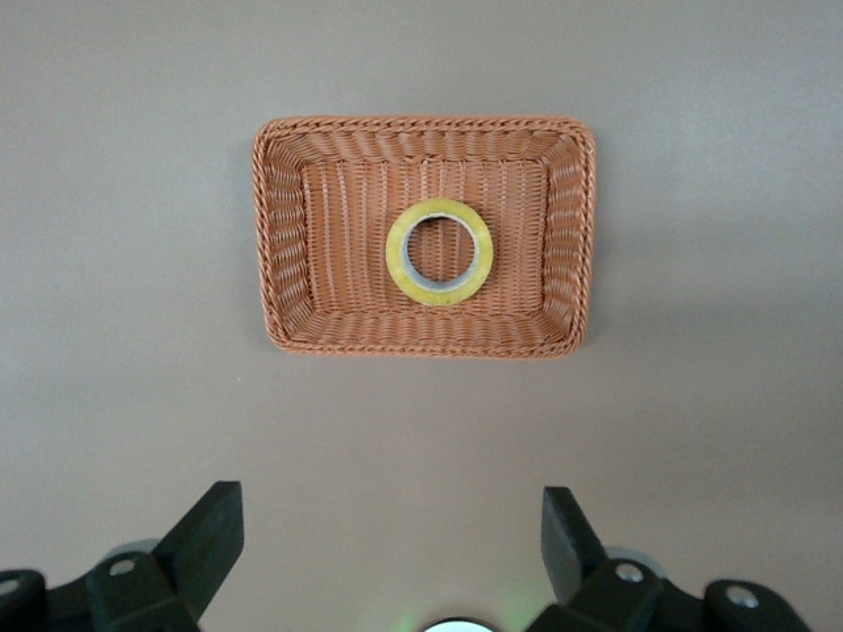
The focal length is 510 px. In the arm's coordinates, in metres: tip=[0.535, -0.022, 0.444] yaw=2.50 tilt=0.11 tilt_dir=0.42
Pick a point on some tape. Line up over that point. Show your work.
Tape: at (431, 292)
Going straight down, the gripper lands at: (438, 303)
Offset right in the image: about -0.005 m
Offset up in the image: about 0.020 m
Image right, in the arm's axes = (cos(yaw), sin(yaw)) = (cos(2.50), sin(2.50)) = (-0.801, 0.598)
Image up, in the arm's axes = (-sin(yaw), cos(yaw)) = (-0.598, -0.801)
Move = offset right * image right + offset up * image up = -0.005 * (-0.801, 0.598) + 0.020 * (-0.598, -0.801) = (-0.008, -0.019) m
Target = tip + move = (0.535, -0.022) + (-0.008, -0.019) = (0.527, -0.041) m
Distance to move = sqrt((-0.008)^2 + (-0.019)^2) = 0.021 m
Already lined up (within 0.02 m)? 0.021 >= 0.02, so no
